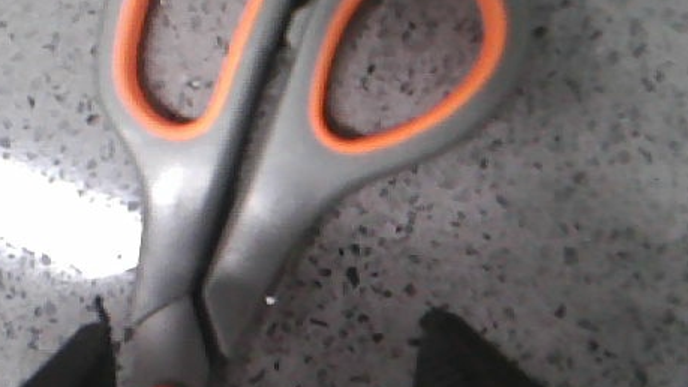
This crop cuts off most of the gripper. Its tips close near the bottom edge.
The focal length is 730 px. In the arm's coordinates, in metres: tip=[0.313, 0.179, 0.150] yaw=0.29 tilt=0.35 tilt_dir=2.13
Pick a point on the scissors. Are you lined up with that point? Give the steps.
Scissors: at (215, 252)
Where the gripper would land: (292, 320)
Error right in the image: about -0.014 m
Error up in the image: about 0.016 m
Image right, in the arm's axes = (cos(yaw), sin(yaw)) = (cos(0.29), sin(0.29)) = (0.958, 0.286)
Image up, in the arm's axes = (-sin(yaw), cos(yaw)) = (-0.286, 0.958)
Move = error right * image right + error up * image up = -0.014 * (0.958, 0.286) + 0.016 * (-0.286, 0.958) = (-0.018, 0.011) m
New position = tip + move = (0.313, 0.179) + (-0.018, 0.011) = (0.295, 0.190) m
Distance to move = sqrt((-0.018)^2 + 0.011^2) = 0.021 m
Lined up (within 0.02 m)? 0.021 >= 0.02, so no
